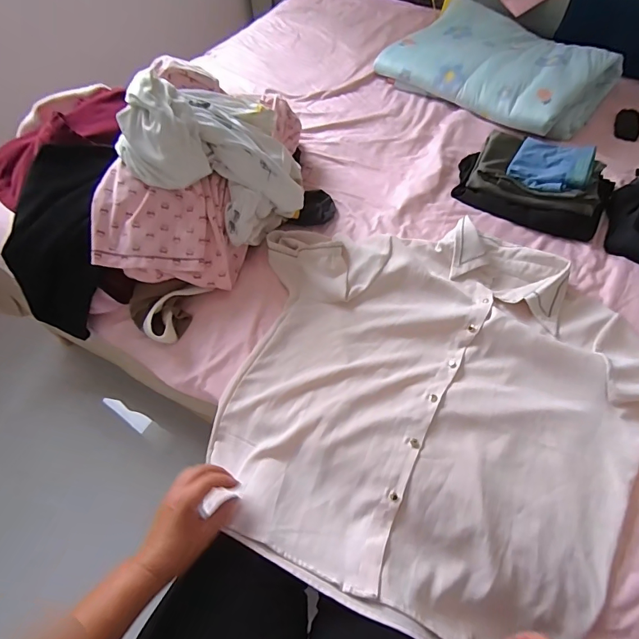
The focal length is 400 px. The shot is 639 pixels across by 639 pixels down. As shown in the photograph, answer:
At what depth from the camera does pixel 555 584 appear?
0.482 meters

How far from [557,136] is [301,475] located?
94.5 cm

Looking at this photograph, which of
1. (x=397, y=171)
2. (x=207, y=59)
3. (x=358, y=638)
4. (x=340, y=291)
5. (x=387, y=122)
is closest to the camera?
(x=358, y=638)

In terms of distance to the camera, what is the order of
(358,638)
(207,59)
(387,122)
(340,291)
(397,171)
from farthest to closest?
(207,59) → (387,122) → (397,171) → (340,291) → (358,638)

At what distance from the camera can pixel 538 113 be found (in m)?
0.901

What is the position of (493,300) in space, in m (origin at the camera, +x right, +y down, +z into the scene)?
(0.294, -0.032, 0.678)

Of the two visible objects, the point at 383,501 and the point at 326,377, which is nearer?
the point at 383,501

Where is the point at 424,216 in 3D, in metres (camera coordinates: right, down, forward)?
(0.206, -0.202, 0.789)

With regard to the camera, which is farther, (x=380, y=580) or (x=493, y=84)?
(x=493, y=84)

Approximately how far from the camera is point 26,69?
131.4 centimetres

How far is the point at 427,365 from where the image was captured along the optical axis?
61.8 cm

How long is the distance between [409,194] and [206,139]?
409 millimetres

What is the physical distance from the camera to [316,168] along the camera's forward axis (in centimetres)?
89.8

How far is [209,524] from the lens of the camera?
456mm

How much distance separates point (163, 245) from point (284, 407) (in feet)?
1.053

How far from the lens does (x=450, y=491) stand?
51.8 centimetres

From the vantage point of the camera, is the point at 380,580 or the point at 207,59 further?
the point at 207,59

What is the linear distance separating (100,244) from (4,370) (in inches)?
33.43

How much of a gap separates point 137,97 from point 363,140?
0.523 m

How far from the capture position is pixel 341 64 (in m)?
1.181

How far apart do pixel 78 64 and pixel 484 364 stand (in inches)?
69.02

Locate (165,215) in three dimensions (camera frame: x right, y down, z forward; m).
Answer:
(-0.245, -0.165, 0.641)

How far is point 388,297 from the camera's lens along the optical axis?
674 mm
